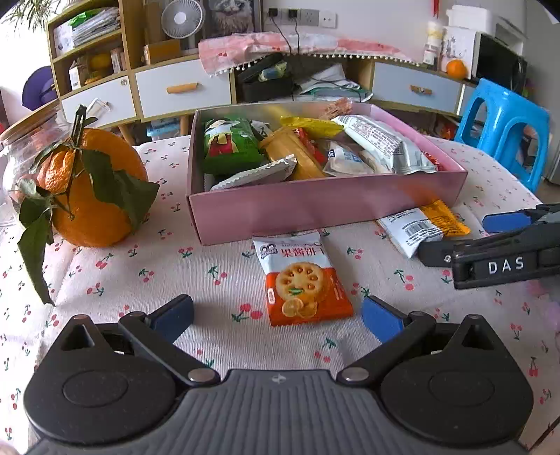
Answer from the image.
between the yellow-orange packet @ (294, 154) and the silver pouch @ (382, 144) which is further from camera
The yellow-orange packet, by depth.
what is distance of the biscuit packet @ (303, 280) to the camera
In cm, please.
Roughly 15.3 cm.
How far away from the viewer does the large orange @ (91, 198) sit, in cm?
13.9 cm.
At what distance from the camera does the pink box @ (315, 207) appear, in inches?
Roughly 7.3 in.
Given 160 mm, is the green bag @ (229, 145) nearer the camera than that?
Nope.
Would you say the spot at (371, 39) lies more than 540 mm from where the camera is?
Yep.
